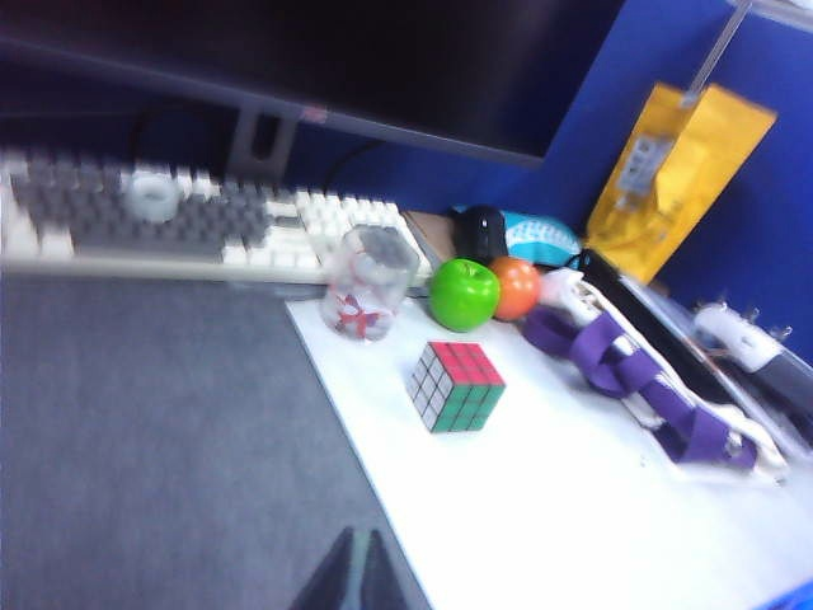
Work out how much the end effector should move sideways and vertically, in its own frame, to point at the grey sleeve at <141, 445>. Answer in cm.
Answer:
16.5 centimeters to the left, then 17.2 centimeters down.
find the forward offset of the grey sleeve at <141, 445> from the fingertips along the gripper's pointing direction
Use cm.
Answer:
Approximately 20.9 centimeters.
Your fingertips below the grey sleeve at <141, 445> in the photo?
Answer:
Yes.
